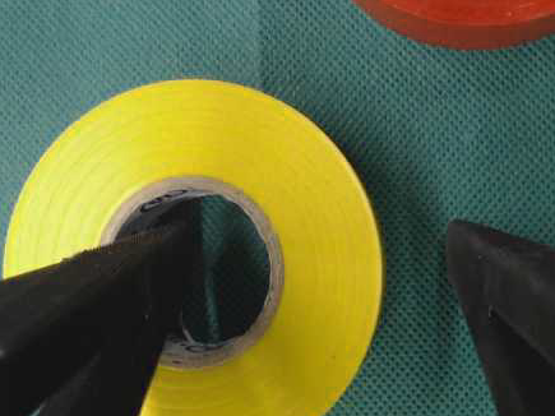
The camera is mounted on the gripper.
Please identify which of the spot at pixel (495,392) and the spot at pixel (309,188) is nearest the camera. The spot at pixel (495,392), I think.
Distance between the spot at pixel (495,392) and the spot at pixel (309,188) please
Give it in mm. Looks like 51 mm.
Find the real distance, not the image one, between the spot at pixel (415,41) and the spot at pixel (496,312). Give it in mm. The distance is about 69 mm.
